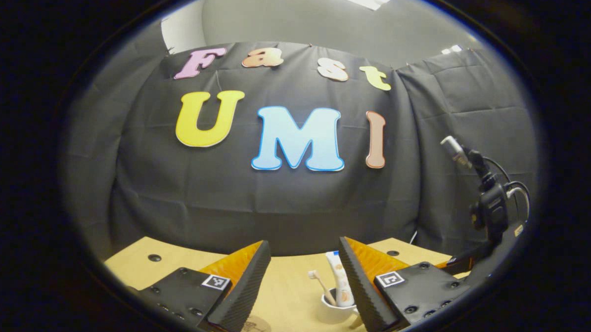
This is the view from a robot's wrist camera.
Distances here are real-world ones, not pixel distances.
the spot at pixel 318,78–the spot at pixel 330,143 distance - 48.9 cm
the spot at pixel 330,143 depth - 78.7 cm
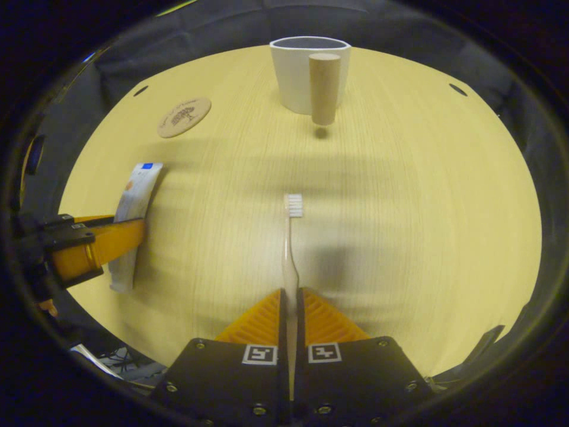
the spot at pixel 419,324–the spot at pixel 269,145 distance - 27.8 cm
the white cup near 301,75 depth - 15.0 cm
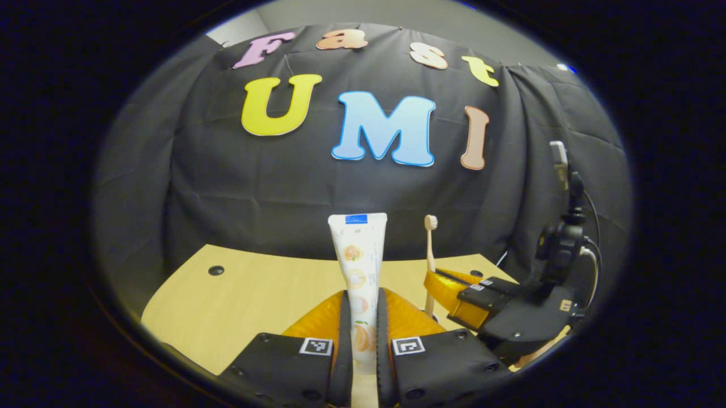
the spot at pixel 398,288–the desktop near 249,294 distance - 42.8 cm
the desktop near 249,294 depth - 37.1 cm
